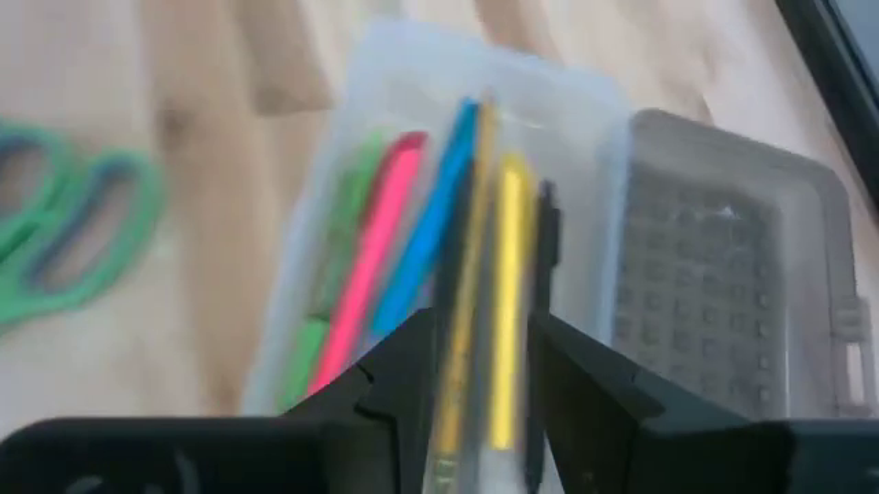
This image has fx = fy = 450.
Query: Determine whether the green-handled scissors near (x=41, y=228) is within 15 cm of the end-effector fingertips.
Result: No.
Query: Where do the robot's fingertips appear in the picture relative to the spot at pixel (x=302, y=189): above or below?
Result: Below.
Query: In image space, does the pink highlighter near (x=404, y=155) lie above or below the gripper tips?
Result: Above.
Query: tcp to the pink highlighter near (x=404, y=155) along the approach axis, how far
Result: Roughly 11.7 cm.
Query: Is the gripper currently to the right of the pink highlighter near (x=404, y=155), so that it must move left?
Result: Yes.
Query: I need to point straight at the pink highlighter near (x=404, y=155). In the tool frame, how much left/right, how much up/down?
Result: Left 2.8 cm and up 2.3 cm.
